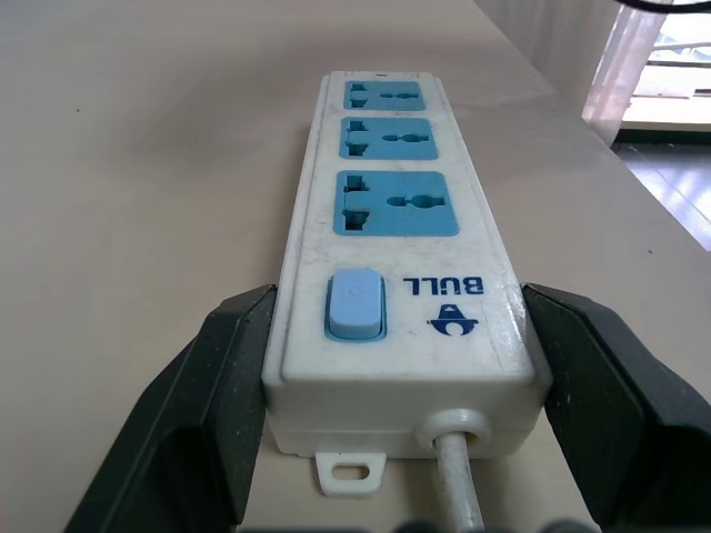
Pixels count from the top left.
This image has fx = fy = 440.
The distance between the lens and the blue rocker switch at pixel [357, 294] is nine centimetres.
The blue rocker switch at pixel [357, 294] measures one centimetre across.
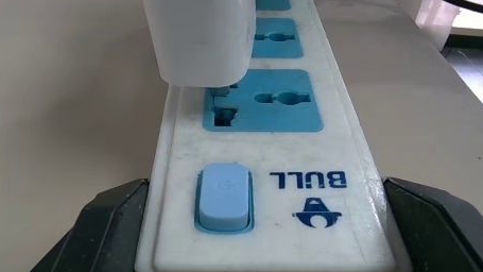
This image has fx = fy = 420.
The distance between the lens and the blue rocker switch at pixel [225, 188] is nine centimetres.
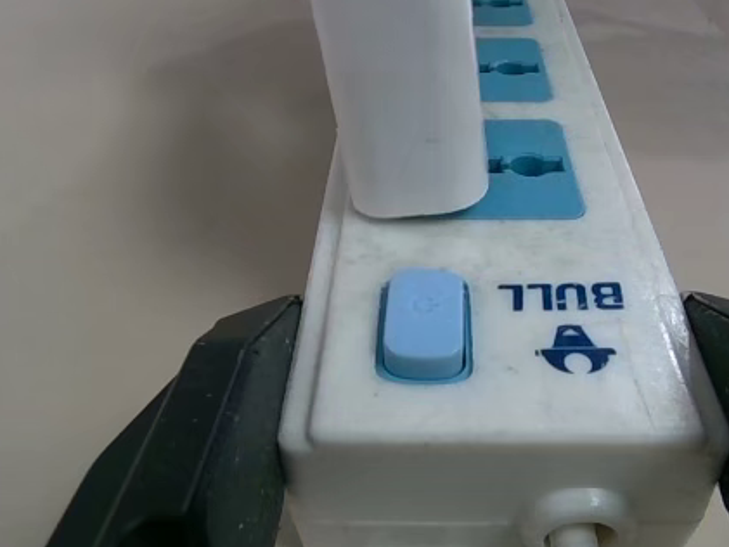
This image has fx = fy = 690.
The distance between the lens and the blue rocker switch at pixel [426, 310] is nine centimetres.
